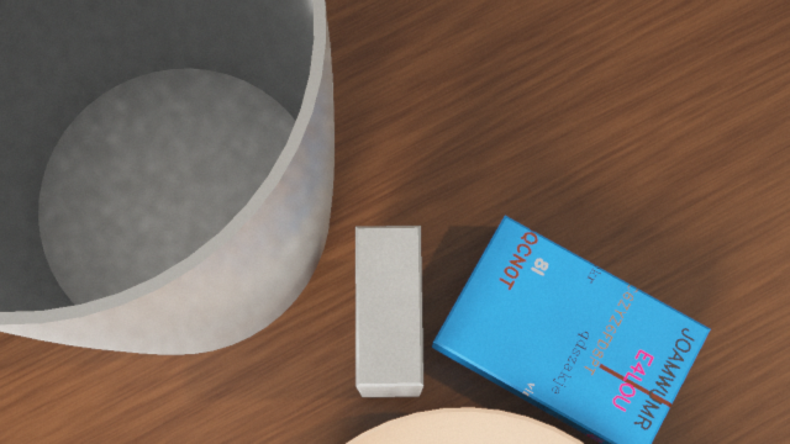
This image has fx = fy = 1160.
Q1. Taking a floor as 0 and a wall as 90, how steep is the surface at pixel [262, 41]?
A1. 86°.

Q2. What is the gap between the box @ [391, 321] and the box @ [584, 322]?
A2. 4 millimetres.

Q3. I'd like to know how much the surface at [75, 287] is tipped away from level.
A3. 0°.

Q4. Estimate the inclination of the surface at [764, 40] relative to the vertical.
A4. 90°.

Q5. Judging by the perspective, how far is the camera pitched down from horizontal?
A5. 79°.

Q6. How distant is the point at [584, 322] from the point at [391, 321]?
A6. 75 millimetres.

